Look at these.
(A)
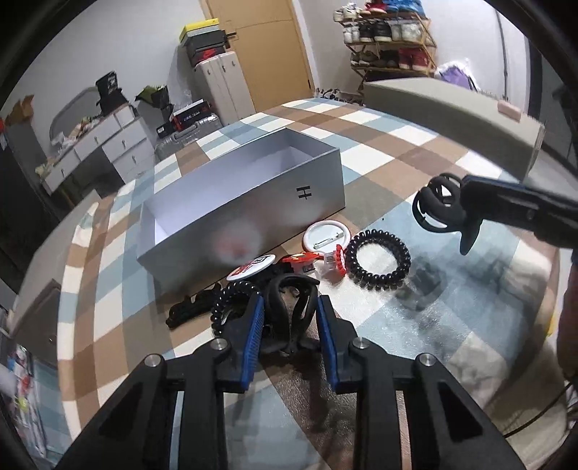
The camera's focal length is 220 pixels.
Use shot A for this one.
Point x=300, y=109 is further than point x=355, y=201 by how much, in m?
0.264 meters
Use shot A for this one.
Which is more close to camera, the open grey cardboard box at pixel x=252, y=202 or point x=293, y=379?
point x=293, y=379
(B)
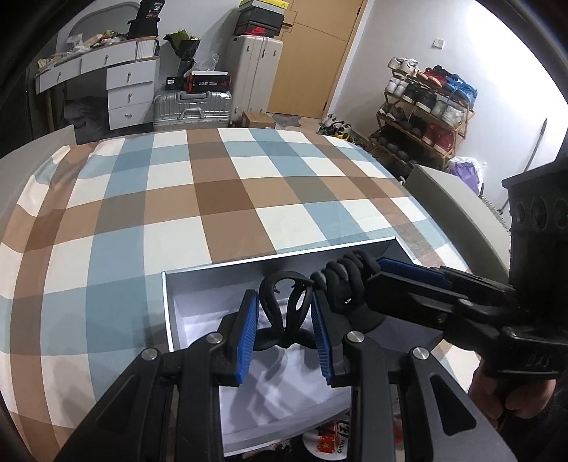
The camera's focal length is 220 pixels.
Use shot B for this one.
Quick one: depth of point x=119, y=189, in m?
0.220 meters
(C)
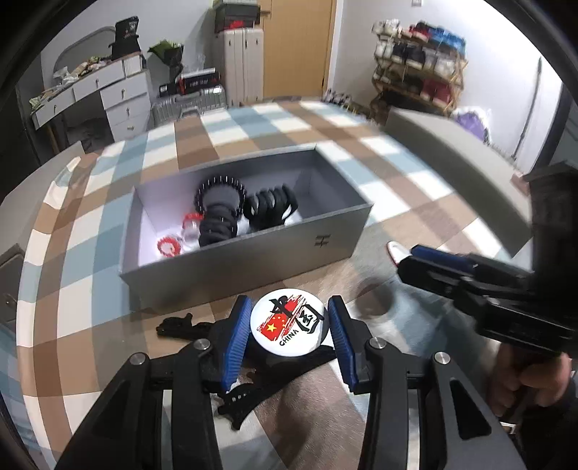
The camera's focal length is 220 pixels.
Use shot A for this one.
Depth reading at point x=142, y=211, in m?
0.194 meters
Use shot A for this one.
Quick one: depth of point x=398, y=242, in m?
0.167 meters
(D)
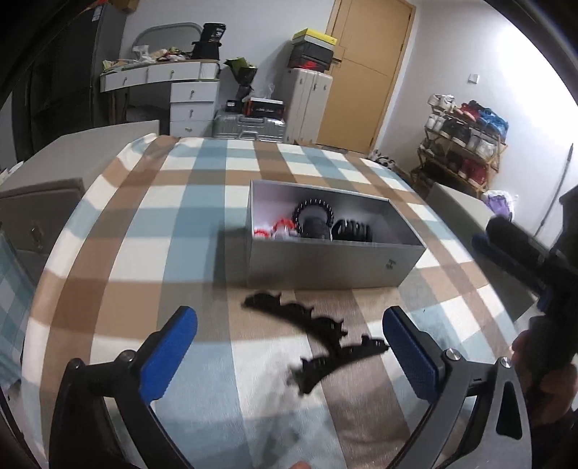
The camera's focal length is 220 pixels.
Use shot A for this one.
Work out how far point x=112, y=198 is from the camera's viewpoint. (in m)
0.426 meters
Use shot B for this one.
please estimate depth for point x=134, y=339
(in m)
0.126 meters
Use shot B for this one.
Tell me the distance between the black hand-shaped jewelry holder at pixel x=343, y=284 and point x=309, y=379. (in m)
0.079 meters
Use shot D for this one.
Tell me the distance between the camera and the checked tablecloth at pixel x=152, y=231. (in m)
0.231 meters
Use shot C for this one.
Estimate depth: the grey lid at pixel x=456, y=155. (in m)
0.318 meters
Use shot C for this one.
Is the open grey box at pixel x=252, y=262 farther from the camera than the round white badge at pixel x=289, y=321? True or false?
true
